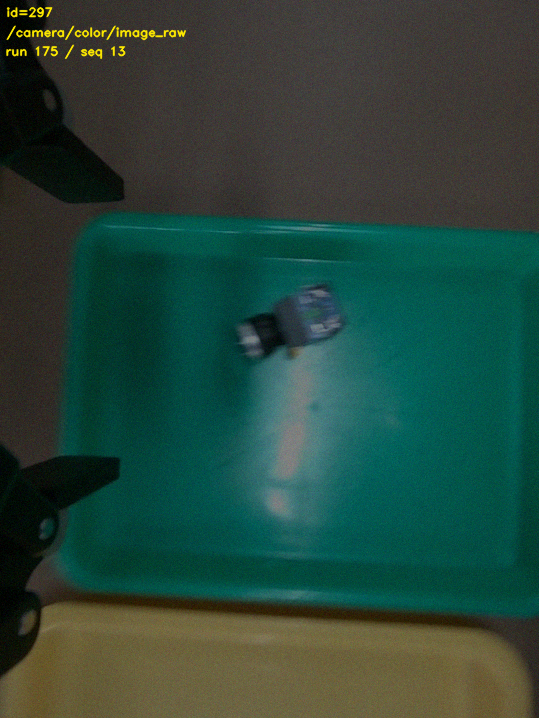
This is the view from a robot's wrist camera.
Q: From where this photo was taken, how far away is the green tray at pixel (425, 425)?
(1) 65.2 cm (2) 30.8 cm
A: 2
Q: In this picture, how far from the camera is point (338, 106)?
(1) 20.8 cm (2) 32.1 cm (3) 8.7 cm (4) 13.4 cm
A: 2
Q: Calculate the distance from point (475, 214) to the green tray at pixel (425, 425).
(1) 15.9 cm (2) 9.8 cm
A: 1
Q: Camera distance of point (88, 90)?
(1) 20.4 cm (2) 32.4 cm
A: 2
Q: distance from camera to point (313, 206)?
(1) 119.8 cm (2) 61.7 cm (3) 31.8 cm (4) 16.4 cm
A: 3
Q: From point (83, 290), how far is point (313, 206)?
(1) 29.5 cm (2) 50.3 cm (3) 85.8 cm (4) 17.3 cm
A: 4
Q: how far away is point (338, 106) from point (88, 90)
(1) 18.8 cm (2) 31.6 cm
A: 1
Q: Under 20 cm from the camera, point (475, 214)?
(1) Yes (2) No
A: 2
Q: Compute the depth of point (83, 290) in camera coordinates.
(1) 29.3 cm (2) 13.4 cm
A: 1
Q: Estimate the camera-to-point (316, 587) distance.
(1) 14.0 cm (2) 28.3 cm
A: 2
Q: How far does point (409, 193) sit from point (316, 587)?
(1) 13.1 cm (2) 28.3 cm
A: 2
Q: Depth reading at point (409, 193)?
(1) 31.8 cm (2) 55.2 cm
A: 1
